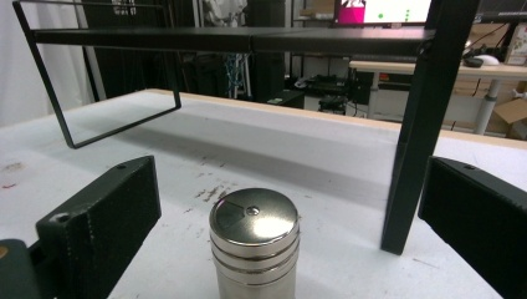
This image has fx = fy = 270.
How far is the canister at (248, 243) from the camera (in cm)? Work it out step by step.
Physical size ≈ 3.7 cm
Opposite edges: (211, 243), (298, 243)
Size in the image = 298 − 211 = 87 px
Depth = focal length × physical size / size in the image = 270 × 3.7 / 87 = 11.5 cm
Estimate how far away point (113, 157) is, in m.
0.345
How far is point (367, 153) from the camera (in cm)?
34.6
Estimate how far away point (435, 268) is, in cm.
18.7
